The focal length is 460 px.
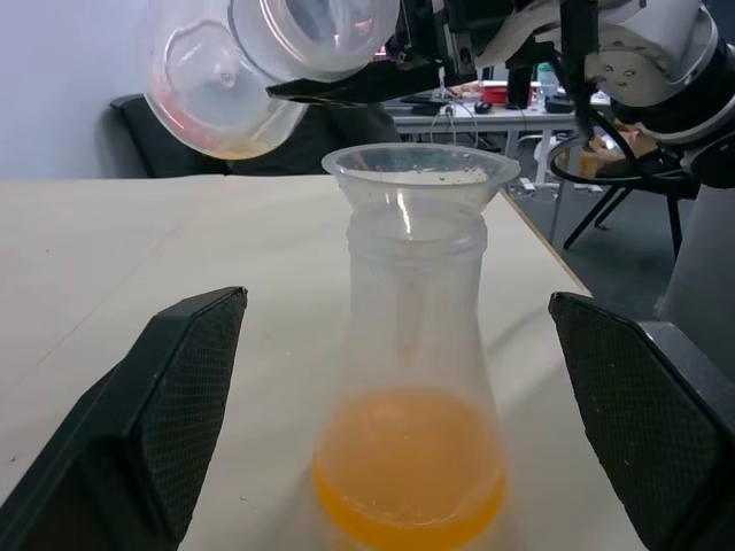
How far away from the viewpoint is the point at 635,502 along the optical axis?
70mm

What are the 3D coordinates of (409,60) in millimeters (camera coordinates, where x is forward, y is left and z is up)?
(201, -19, 97)

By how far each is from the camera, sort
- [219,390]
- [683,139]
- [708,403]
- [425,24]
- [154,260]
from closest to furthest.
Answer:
[708,403] < [219,390] < [425,24] < [683,139] < [154,260]

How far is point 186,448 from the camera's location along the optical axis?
0.068m

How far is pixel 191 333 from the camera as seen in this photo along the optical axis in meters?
0.071

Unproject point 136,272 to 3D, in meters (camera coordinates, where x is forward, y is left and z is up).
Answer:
(0.390, 0.200, 0.004)

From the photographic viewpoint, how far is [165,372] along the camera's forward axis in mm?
63

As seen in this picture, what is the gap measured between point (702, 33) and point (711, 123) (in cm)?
5.3

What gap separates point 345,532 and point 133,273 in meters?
0.306

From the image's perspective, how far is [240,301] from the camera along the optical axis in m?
0.099

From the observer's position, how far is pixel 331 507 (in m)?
0.179

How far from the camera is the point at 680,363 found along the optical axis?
6.5 centimetres

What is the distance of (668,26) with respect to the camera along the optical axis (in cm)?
22.7

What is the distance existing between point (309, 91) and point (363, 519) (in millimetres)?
176

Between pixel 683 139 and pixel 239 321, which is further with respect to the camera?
pixel 683 139

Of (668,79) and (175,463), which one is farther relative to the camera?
(668,79)

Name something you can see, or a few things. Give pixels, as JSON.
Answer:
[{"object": "frosted bottle", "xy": [409, 344]}, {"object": "small clear funnel", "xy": [418, 172]}]

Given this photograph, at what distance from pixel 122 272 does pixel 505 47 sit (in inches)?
13.67
